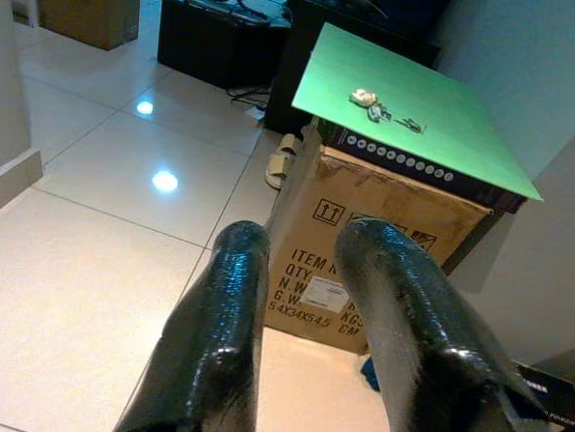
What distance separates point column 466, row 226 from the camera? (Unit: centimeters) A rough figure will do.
Approximately 68 centimeters
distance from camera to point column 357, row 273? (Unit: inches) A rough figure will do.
Approximately 4 inches
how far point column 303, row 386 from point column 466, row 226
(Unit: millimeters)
Approximately 483 millimeters
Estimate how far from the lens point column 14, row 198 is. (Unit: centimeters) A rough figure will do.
Approximately 100 centimeters
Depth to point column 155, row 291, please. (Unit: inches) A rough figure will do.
Approximately 36 inches
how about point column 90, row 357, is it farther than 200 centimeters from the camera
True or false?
False
